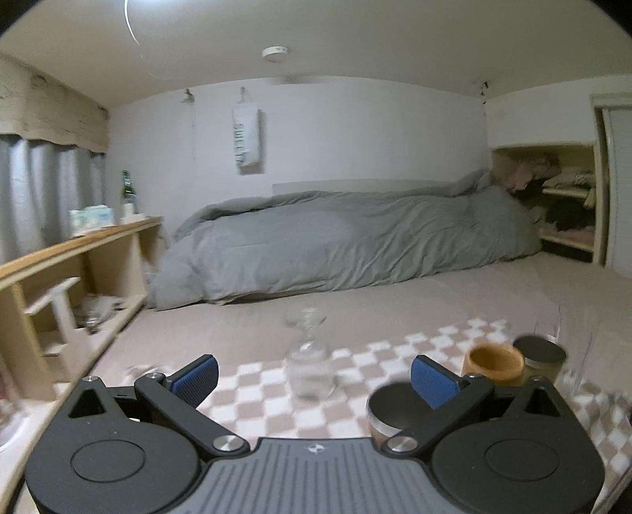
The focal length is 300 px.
For this image, determine the depth of pixel (217, 325).
=> 84.7 cm
For this image, determine the depth of pixel (328, 55).
=> 101.7 cm
For this image, determine the depth of pixel (238, 227).
=> 114.3 cm
